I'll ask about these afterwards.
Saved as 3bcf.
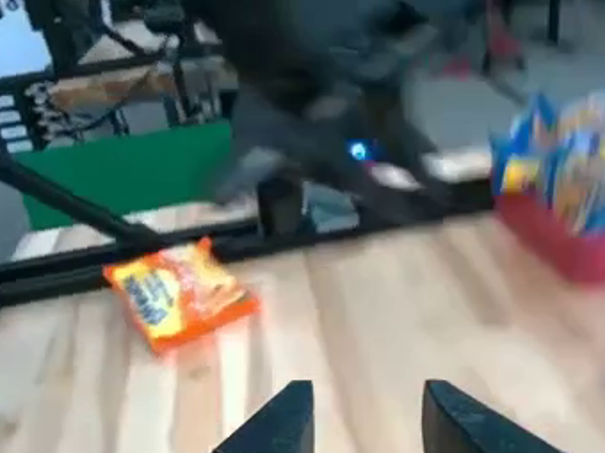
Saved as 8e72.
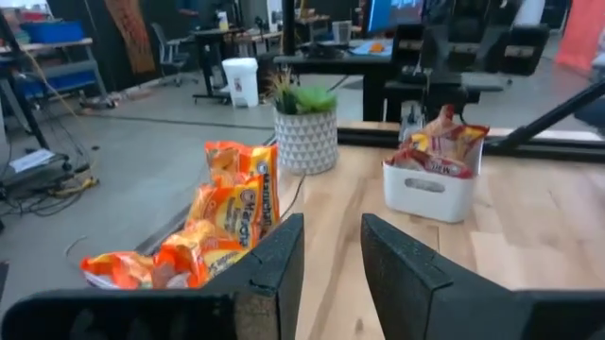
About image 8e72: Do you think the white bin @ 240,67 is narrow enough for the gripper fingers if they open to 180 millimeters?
no

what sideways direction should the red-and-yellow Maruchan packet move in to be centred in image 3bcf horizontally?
right

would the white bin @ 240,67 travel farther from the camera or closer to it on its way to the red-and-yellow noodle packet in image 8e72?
closer

